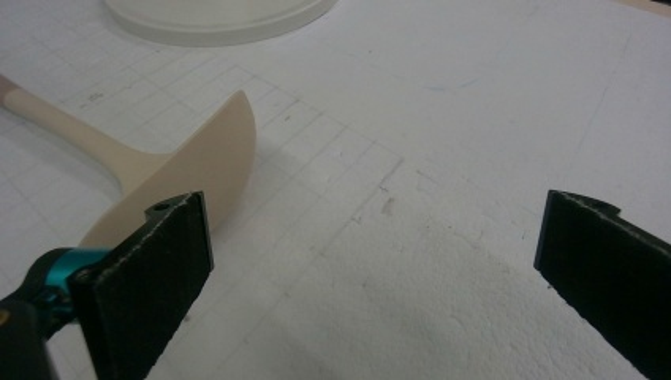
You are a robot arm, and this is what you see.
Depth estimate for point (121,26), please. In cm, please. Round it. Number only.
27
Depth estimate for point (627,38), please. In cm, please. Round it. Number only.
26
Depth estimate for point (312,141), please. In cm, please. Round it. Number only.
20
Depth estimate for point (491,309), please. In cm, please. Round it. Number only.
14
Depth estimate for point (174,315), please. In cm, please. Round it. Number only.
8
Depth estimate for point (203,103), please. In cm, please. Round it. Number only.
22
